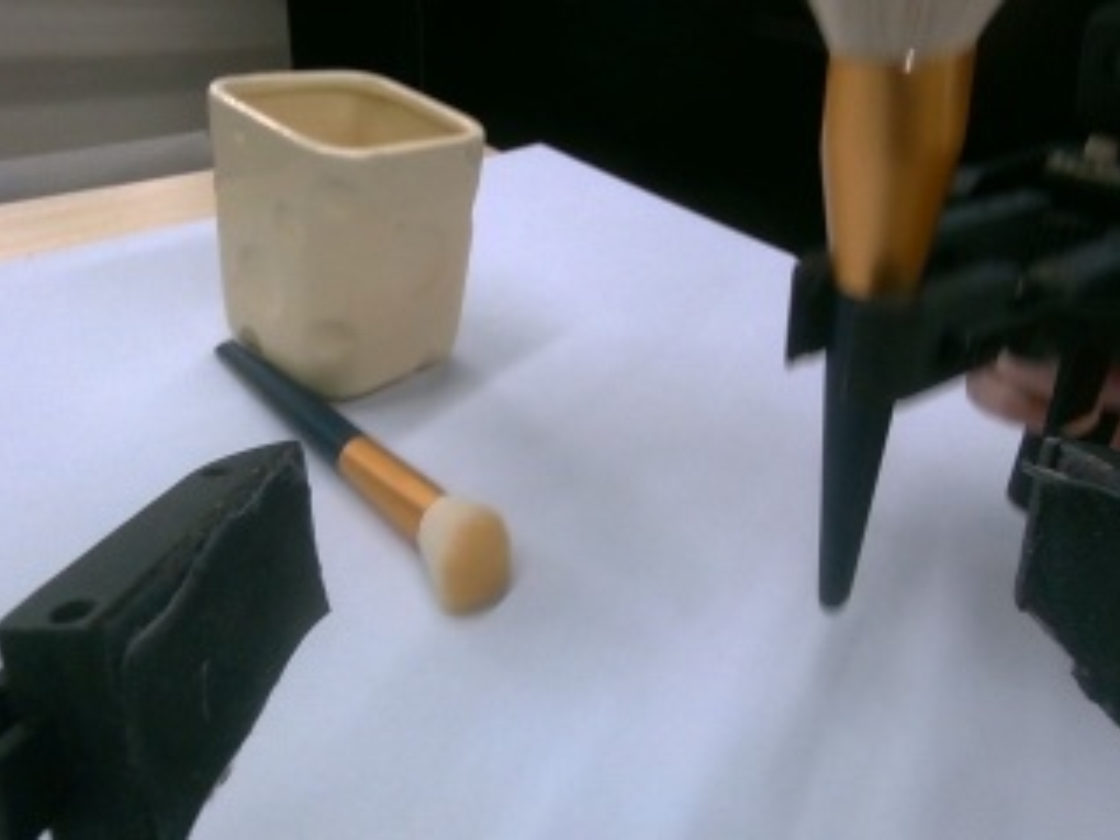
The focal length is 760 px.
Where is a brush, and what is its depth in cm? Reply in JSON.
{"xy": [456, 530], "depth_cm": 24.6}
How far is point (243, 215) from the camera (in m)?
0.28
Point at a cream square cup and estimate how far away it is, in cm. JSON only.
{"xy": [348, 159], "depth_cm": 25.3}
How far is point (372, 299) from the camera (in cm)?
29.1
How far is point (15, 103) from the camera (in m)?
1.25
